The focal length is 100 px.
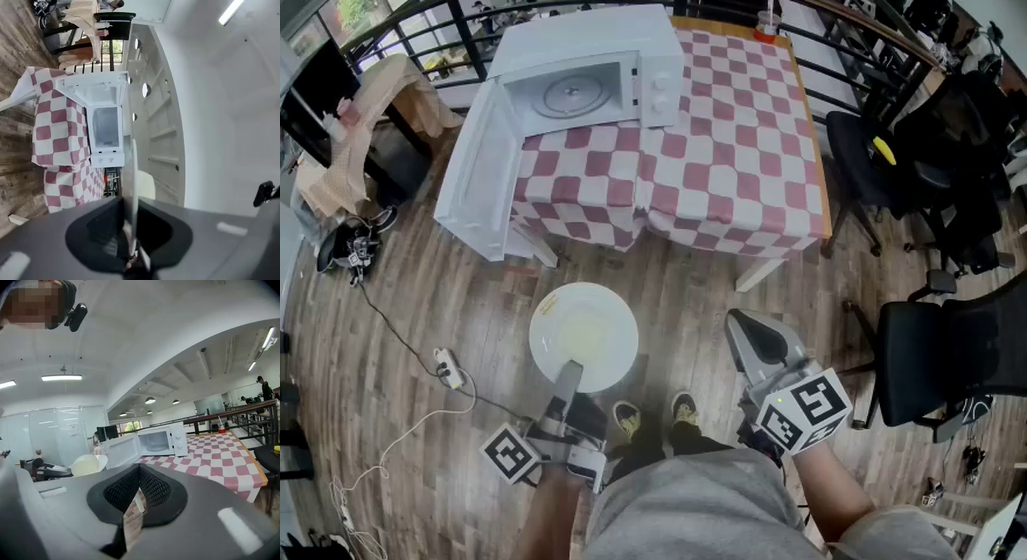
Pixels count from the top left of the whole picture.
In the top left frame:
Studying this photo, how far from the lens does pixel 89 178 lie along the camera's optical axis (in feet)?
2.045

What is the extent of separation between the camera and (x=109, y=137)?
713 millimetres

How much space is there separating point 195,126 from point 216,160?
91.8cm

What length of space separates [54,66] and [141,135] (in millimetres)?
4978

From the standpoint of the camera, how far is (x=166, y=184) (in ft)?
14.061

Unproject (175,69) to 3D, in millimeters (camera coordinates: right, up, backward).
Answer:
(805, 1511, -1958)

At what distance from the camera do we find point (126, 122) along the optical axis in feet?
18.133

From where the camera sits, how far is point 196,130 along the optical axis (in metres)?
1.928

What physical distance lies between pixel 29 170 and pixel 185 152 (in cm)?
234.5

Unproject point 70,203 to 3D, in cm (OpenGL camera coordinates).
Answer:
(-36.1, -33.9, -40.0)

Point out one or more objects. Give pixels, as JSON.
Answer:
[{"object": "plate", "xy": [133, 170]}]

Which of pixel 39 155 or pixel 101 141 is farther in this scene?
pixel 101 141

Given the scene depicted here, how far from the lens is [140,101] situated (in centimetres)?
561.8

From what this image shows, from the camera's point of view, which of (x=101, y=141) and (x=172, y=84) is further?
(x=172, y=84)

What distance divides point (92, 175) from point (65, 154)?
38.9 cm

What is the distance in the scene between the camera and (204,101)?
2.053 metres

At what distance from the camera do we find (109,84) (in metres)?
0.314

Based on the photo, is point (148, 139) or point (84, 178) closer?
point (84, 178)
